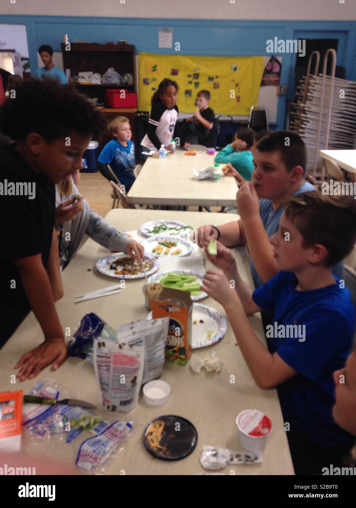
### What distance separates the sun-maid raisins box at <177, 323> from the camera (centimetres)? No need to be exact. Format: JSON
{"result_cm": 128}

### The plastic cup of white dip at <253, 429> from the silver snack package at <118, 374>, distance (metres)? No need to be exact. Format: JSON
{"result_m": 0.29}

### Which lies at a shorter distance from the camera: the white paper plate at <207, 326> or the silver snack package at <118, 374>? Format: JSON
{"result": "silver snack package"}

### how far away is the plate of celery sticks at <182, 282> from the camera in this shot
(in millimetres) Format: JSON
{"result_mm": 1626}

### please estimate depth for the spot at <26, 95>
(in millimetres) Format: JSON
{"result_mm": 1325}

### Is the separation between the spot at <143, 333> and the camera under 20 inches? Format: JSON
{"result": false}

